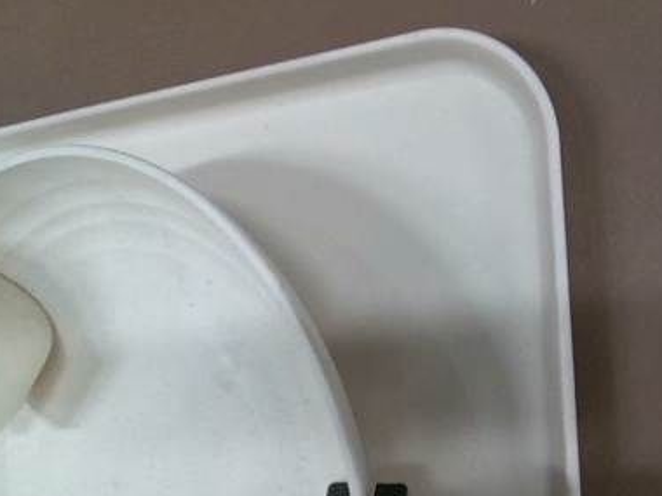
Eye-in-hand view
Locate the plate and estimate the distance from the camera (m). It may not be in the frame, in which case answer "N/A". (164, 430), 0.208 meters
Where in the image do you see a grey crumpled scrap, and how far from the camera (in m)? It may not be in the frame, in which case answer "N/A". N/A
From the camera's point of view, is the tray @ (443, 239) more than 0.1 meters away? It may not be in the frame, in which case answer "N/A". yes
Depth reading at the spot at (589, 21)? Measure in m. 0.170
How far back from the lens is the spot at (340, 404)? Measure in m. 0.152
